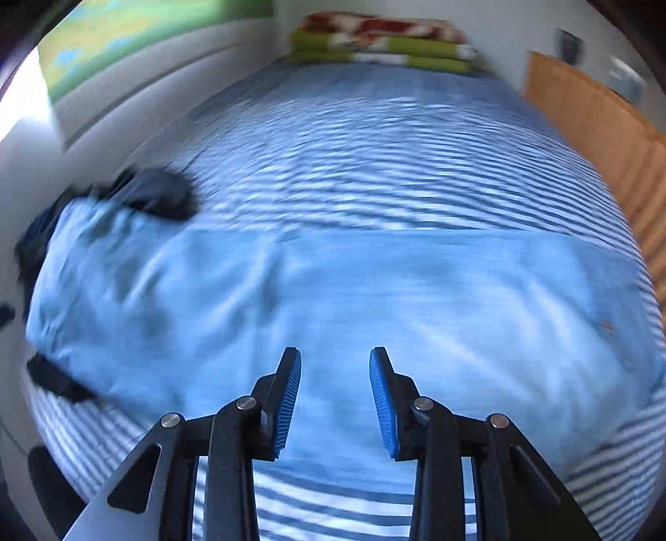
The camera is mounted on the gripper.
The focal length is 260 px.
point (141, 351) depth from viewpoint:
21 centimetres.
distance camera to point (404, 286):
23 centimetres.
range to point (183, 206):
32 centimetres.
point (454, 134) distance to camera:
39 centimetres.
